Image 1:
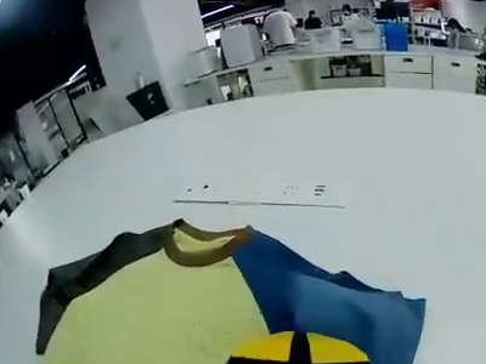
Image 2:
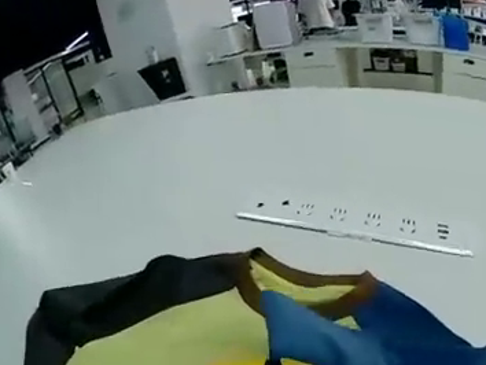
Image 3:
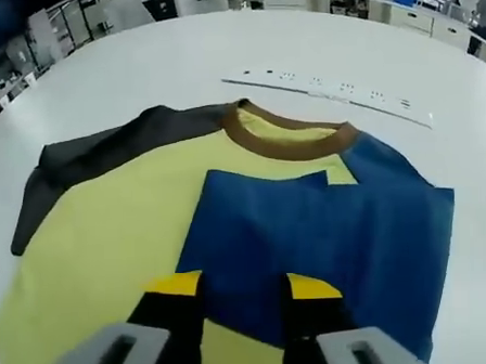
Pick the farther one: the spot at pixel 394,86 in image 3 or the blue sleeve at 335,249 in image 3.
spot at pixel 394,86 in image 3
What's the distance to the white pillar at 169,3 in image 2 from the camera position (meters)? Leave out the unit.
2.235
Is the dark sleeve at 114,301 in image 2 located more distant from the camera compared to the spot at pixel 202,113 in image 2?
no
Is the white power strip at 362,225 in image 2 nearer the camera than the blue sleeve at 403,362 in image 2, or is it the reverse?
blue sleeve
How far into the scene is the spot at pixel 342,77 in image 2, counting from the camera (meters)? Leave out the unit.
2.032
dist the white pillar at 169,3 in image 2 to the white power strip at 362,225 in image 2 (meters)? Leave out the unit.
2.709
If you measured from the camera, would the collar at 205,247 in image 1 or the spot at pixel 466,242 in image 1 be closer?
spot at pixel 466,242 in image 1
